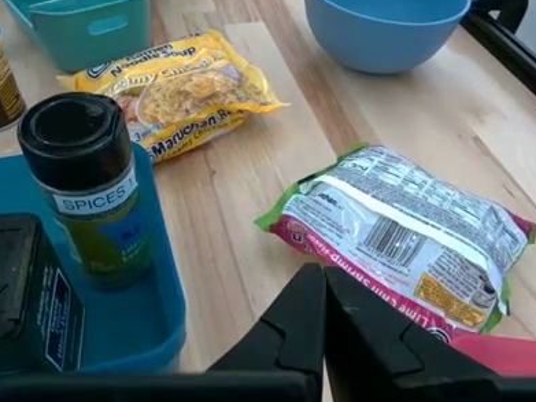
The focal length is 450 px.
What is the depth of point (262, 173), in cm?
33.0
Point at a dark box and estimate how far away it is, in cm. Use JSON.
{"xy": [0, 295], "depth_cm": 16.2}
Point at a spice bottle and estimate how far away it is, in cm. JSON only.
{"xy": [91, 184], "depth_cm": 19.3}
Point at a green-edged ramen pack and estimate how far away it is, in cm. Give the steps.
Pixel: (413, 233)
Edges: (314, 174), (508, 293)
Apparent size = sqrt((508 - 314)**2 + (293 - 174)**2) = 228 px
Physical size ~ 13.1 cm
Depth = focal length * physical size / apparent size = 450 * 13.1 / 228 = 25.9 cm
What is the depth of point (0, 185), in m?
0.236
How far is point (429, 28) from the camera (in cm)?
35.8
